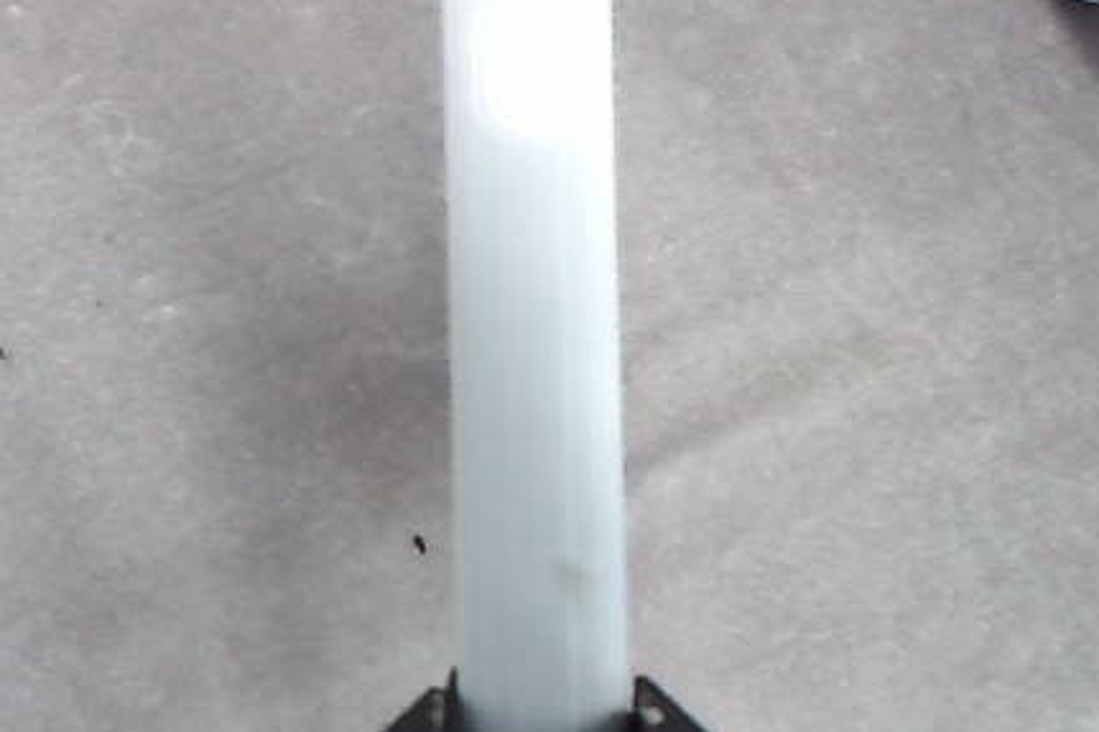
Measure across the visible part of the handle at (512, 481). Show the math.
True size ≈ 1.7 cm
Endpoints: (451, 483), (622, 479)
Size in the image = sqrt((622 - 451)^2 + (483 - 479)^2) = 171 px
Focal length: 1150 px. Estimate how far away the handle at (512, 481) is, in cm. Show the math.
Distance = focal length * true size / size in the image = 1150 * 1.7 / 171 = 11.4 cm
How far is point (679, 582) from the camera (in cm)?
31.0
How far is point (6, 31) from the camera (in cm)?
34.6
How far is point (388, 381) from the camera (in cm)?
32.1
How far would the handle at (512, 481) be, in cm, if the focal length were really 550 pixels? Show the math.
Distance = focal length * true size / size in the image = 550 * 1.7 / 171 = 5.5 cm
